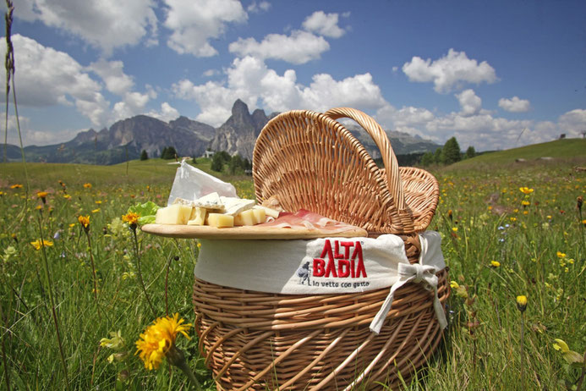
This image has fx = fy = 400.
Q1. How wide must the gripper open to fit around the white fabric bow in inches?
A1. 5.2 inches

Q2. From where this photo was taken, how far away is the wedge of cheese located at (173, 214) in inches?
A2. 22.2 inches

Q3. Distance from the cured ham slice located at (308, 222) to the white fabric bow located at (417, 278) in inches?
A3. 7.3 inches

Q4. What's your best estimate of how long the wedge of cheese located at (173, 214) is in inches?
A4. 2.0 inches

